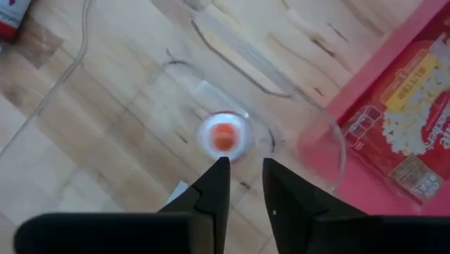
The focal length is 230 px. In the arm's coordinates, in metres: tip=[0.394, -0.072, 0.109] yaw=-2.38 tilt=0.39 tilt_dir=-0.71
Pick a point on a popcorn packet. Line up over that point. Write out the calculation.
Popcorn packet: pixel (408, 120)
Going straight down, the gripper lands at: (240, 149)
Offset right in the image ≈ 0.153 m
Offset up in the image ≈ 0.029 m
Image right, in the arm's axes = (cos(yaw), sin(yaw)) = (cos(-2.38), sin(-2.38)) = (-0.724, -0.690)
Image up, in the arm's axes = (-sin(yaw), cos(yaw)) = (0.690, -0.724)
Move = offset right × image right + offset up × image up = 0.153 × (-0.724, -0.690) + 0.029 × (0.690, -0.724) = (-0.091, -0.127) m
New position = tip + move = (0.394, -0.072) + (-0.091, -0.127) = (0.303, -0.199) m
Distance to move = √((-0.091)² + (-0.127)²) = 0.156 m
Lined up before moving (within 0.02 m)? 0.156 ≥ 0.02, so no
